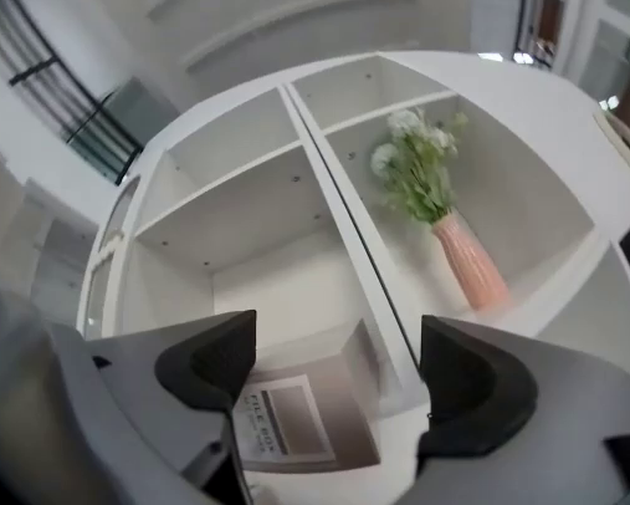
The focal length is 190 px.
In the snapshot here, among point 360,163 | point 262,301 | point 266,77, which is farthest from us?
point 266,77

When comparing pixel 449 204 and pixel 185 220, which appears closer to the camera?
pixel 449 204

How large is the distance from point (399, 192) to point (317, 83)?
40.5 centimetres

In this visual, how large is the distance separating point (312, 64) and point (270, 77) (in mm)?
378

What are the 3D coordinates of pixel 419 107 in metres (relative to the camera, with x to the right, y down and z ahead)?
(0.164, -0.231, 0.220)

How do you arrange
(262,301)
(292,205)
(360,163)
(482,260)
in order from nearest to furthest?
(482,260) → (360,163) → (292,205) → (262,301)

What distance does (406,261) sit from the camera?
15.01 inches

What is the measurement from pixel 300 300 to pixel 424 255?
0.296m

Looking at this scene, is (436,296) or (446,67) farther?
(446,67)

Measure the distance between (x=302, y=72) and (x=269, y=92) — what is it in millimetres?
1077

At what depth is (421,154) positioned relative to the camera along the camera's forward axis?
0.744 feet

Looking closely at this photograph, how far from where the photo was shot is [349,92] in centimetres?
42.6

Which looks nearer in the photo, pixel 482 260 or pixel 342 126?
pixel 482 260

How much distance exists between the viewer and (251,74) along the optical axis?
2.481 m

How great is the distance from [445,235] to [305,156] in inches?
9.71

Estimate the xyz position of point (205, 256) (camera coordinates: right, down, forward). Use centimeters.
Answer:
(-27.5, 1.5, 44.9)

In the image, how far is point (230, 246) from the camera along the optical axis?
43.8 centimetres

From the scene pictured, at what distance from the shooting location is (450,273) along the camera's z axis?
1.116ft

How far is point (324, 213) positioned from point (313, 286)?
0.552ft

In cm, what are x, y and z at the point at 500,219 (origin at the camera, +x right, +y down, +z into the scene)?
(33.9, -5.1, 24.6)

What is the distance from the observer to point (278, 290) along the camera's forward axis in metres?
0.452

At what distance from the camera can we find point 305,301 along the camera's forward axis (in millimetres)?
424

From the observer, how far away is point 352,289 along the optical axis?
0.401 meters
